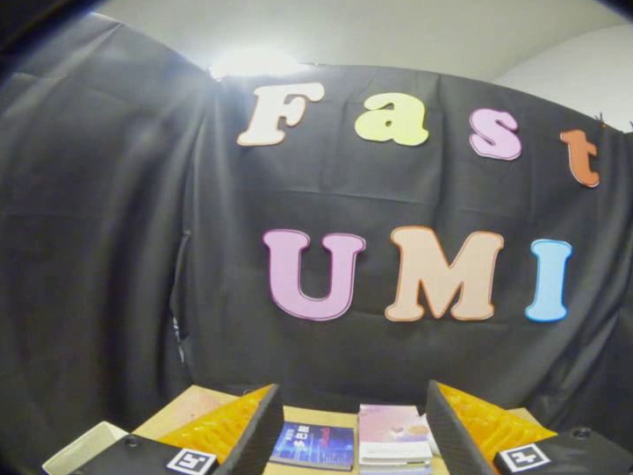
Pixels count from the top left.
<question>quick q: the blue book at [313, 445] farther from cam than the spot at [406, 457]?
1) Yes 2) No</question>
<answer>1)</answer>
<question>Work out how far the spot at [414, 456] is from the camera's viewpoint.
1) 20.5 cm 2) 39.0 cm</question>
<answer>2)</answer>
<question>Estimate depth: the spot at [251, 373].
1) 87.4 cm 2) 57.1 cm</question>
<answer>1)</answer>
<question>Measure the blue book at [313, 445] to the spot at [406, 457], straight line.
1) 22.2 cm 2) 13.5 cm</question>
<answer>1)</answer>
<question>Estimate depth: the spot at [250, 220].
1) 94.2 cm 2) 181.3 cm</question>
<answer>1)</answer>
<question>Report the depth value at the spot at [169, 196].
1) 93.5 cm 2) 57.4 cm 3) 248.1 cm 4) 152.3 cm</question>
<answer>1)</answer>
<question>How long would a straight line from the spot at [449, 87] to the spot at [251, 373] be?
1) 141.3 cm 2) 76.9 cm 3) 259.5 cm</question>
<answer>1)</answer>
